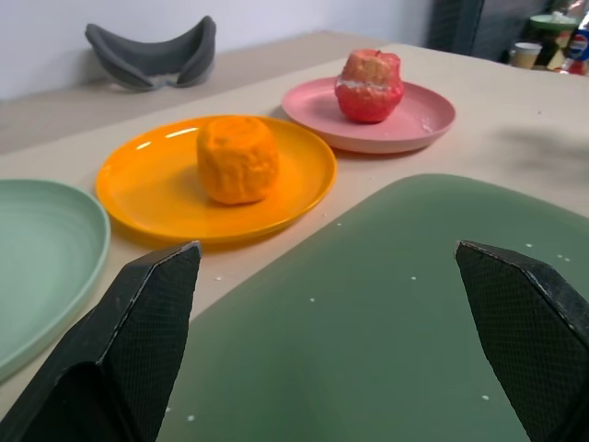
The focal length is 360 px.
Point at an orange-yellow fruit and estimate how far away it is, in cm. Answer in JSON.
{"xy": [237, 152], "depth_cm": 25.4}
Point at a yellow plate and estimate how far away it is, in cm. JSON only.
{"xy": [148, 188], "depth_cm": 30.2}
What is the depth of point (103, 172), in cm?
28.9
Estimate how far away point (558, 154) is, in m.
0.362
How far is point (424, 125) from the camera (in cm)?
40.5
